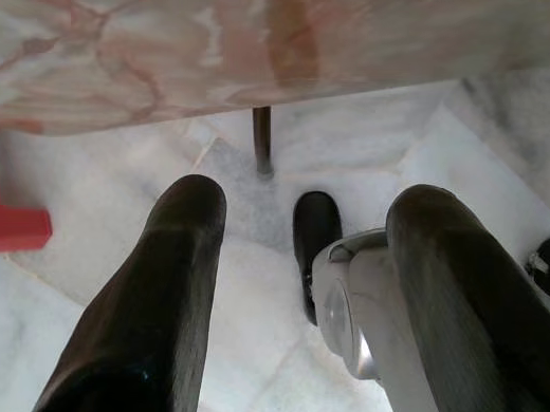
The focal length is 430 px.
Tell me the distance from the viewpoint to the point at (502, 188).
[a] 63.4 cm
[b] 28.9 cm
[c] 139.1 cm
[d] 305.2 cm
a
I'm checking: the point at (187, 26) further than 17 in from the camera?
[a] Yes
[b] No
b
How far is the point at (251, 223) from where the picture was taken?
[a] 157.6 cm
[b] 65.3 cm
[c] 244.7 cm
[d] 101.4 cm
b
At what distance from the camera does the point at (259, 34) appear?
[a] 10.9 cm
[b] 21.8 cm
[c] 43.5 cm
b
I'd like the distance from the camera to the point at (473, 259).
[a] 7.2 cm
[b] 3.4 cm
a
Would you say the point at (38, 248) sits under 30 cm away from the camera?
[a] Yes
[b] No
b
